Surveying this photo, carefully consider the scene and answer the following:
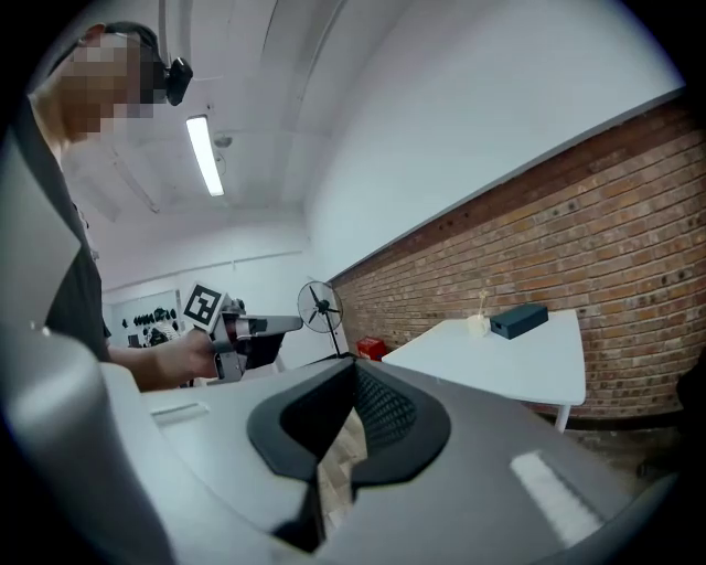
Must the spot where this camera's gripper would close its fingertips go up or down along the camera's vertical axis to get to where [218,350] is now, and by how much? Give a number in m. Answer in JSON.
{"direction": "down", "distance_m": 0.050}

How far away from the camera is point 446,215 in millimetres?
939

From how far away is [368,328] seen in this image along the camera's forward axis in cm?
210.4

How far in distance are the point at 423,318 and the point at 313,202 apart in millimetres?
2409

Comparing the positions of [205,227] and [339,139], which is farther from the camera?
[205,227]

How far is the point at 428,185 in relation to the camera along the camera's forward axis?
846mm

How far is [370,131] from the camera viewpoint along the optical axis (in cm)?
111.2

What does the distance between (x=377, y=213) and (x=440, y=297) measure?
0.812 m

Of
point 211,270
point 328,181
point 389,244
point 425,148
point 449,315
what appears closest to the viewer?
point 425,148

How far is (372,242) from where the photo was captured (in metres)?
1.452

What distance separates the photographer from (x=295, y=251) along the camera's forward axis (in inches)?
117.88

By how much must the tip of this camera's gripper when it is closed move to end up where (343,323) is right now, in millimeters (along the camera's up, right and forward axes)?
(-725, -195, 2790)

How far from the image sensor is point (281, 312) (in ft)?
8.906

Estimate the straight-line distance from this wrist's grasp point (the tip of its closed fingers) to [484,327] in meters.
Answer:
0.799

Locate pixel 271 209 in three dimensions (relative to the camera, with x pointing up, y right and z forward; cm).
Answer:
(138.5, -161.9, 291.4)

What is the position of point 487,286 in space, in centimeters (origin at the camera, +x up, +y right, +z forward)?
(-3.6, 74.6, 79.9)

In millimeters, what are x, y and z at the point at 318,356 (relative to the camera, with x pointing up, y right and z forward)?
(-1364, -651, 2764)

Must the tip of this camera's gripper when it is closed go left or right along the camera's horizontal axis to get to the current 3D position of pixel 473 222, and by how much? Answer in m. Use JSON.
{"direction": "right", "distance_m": 0.676}

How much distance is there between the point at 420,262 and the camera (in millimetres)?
1203

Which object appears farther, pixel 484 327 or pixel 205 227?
pixel 205 227

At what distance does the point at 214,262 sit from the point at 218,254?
0.153 m

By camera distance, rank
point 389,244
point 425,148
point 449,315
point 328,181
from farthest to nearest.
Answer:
point 328,181, point 389,244, point 449,315, point 425,148

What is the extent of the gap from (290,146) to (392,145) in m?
1.524

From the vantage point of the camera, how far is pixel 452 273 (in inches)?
38.77

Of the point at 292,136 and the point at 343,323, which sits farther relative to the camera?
the point at 343,323

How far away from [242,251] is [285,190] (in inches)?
51.37

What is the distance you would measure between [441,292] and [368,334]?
130.6 centimetres
